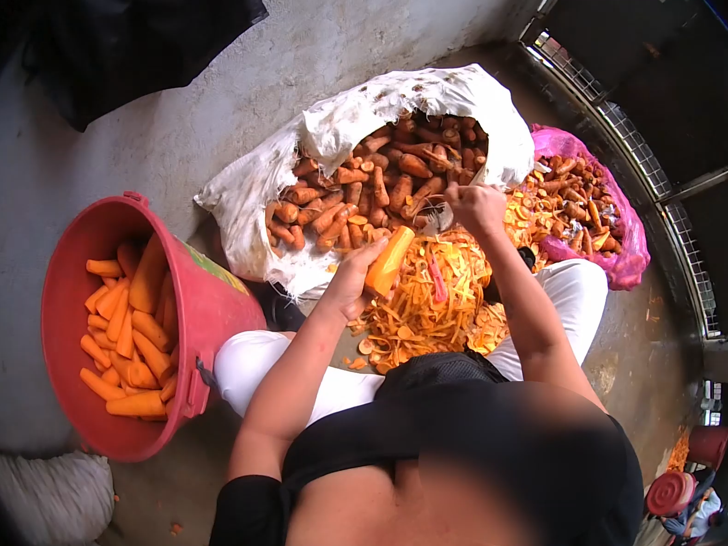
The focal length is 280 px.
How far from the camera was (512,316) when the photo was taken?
1.212 feet

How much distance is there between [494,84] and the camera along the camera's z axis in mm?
740

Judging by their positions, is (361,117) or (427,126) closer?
(361,117)

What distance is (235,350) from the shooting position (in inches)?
15.04

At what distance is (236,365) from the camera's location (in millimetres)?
362

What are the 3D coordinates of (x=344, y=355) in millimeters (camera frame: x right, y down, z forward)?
(-61, 255, 855)

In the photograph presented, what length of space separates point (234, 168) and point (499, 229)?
0.71 m

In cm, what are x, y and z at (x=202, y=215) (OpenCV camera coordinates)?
(-54.1, -19.8, 82.6)

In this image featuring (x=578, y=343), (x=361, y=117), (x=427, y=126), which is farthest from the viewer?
(x=427, y=126)

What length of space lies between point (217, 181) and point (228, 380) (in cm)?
60.7

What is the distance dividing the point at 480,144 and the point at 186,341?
0.92m

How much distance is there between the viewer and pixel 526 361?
33.8 cm

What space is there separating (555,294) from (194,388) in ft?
1.97

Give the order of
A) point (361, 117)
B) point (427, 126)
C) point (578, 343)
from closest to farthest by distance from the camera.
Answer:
1. point (578, 343)
2. point (361, 117)
3. point (427, 126)

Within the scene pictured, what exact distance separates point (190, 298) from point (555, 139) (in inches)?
50.54

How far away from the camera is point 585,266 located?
419 millimetres

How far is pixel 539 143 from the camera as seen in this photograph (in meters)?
0.88

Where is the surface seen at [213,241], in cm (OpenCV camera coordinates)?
(-50.7, -10.9, 85.2)

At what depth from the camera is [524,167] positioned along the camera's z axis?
78.4cm

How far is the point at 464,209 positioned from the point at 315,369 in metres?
0.32

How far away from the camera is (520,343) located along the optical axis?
359 mm

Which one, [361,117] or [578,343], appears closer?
[578,343]
